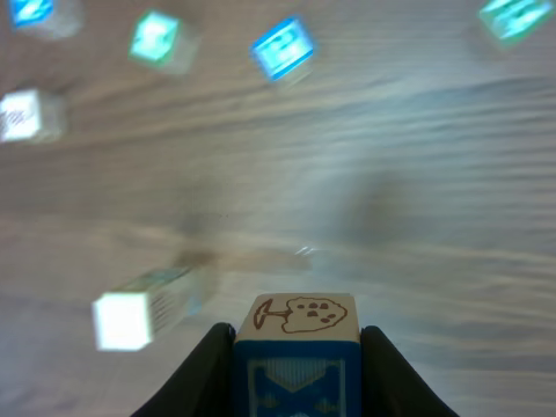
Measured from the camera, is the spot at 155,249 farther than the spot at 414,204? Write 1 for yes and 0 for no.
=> 1
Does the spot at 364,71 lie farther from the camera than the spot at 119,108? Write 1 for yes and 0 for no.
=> 0
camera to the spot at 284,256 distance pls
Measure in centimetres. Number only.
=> 29.1
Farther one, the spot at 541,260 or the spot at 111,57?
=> spot at 111,57
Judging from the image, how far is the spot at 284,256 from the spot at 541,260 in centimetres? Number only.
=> 18.2
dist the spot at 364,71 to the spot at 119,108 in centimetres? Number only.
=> 19.8
